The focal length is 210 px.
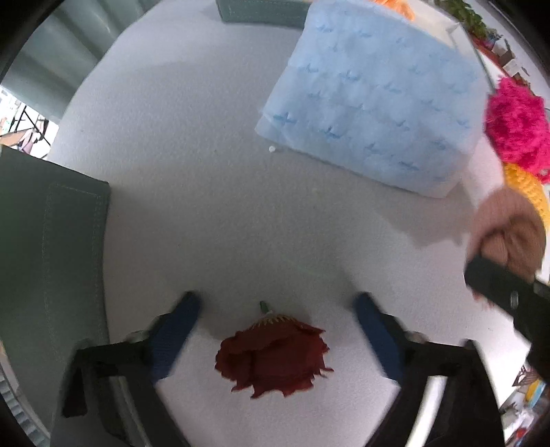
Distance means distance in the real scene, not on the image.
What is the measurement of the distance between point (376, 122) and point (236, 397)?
0.624 feet

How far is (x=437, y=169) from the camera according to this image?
3.75 inches

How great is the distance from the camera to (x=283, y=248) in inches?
4.48

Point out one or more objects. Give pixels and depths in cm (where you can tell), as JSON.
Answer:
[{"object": "light blue quilted cloth", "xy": [374, 102], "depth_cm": 9.1}, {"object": "grey-green box", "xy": [51, 248]}, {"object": "dark red fabric rose", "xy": [271, 358]}]

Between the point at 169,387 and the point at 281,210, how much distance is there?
149 millimetres

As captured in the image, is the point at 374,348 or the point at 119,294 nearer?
the point at 374,348

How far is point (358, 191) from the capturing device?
114mm

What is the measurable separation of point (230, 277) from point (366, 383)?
11.7cm

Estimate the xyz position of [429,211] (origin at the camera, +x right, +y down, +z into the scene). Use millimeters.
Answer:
(101, -15, 113)

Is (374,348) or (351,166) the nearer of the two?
(374,348)

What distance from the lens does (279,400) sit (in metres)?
0.110

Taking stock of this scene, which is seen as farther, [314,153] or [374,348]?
[314,153]

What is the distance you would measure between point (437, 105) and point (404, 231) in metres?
0.080

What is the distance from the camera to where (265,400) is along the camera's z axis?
0.110 metres

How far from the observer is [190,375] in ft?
0.365

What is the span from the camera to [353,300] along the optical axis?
11.2 centimetres

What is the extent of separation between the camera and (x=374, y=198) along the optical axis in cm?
11.4

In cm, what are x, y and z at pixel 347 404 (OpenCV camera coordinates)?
(5.0, 12.1, 10.9)
